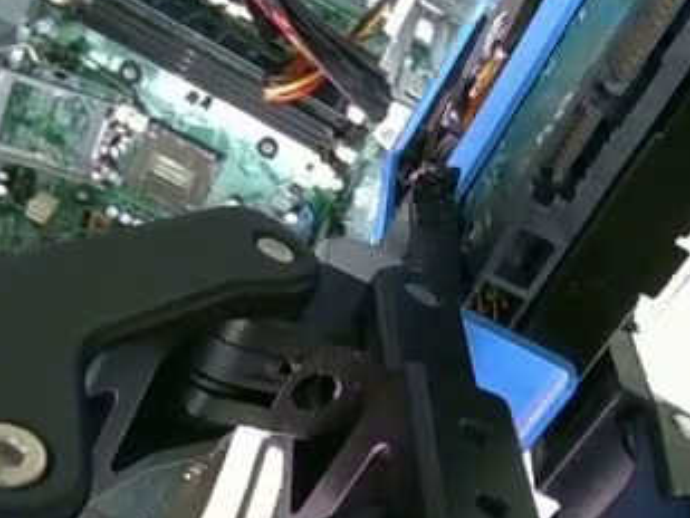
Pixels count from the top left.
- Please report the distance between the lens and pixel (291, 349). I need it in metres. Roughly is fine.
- approximately 0.11m
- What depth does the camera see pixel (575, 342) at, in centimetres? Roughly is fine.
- approximately 13cm
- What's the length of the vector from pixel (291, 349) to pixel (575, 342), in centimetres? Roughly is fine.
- approximately 4cm
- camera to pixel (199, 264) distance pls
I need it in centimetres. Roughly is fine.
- approximately 10cm
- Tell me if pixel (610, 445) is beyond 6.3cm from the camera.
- yes
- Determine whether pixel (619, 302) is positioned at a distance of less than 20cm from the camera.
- yes
